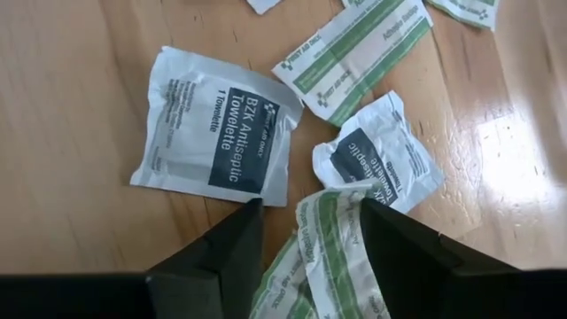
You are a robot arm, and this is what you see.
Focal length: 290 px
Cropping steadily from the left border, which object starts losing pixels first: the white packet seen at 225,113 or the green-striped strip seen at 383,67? the white packet
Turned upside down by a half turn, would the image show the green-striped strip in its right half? no
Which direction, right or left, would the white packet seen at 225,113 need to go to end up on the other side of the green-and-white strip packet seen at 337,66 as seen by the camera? right
